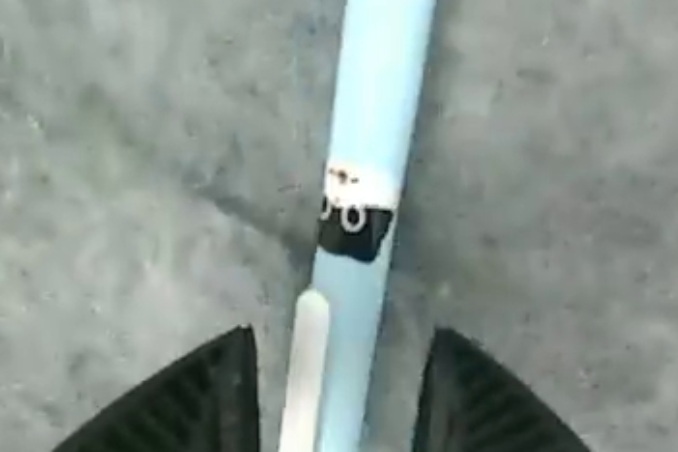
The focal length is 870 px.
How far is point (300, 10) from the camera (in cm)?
11.7
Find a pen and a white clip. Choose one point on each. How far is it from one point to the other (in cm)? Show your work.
Pen: pixel (383, 49), depth ≈ 11.1 cm
White clip: pixel (308, 425), depth ≈ 13.1 cm
Gap across the image ≈ 5.4 cm
Depth gap = 13.1 − 11.1 = 2.0 cm
Straight-line distance = √(gap across the image² + depth gap²) = √(5.4² + 2.0²) = 5.8 cm
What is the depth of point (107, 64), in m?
0.119
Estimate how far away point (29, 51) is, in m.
0.118
